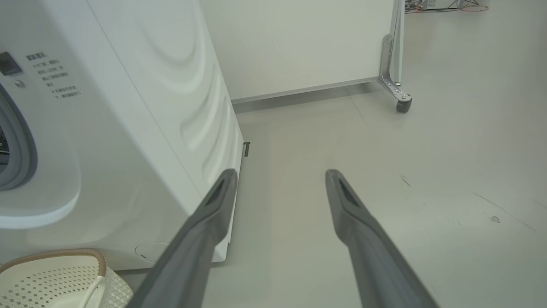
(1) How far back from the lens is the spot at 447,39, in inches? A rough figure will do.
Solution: 56
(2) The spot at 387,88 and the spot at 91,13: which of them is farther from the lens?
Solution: spot at 387,88
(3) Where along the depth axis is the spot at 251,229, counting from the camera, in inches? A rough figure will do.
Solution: 23
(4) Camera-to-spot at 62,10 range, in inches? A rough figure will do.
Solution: 8
